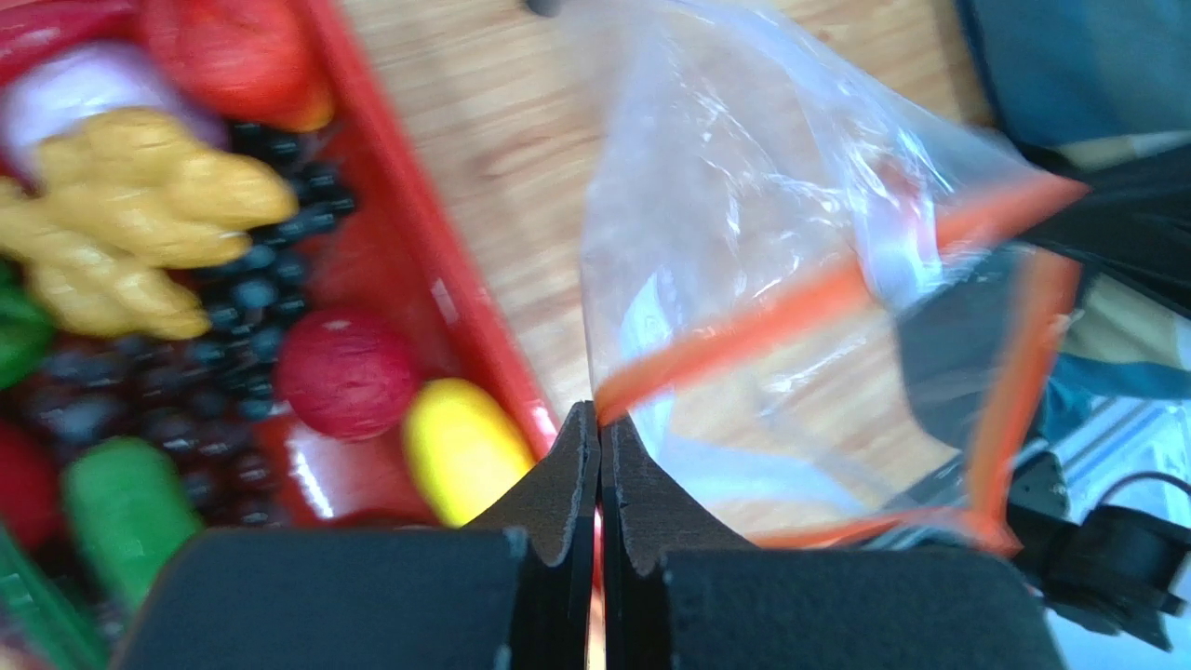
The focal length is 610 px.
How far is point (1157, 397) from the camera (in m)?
0.522
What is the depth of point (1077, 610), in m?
0.438
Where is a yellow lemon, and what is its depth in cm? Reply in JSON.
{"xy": [469, 457], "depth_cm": 30.4}
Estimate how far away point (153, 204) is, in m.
0.238
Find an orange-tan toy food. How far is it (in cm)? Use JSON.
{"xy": [151, 201], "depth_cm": 23.8}
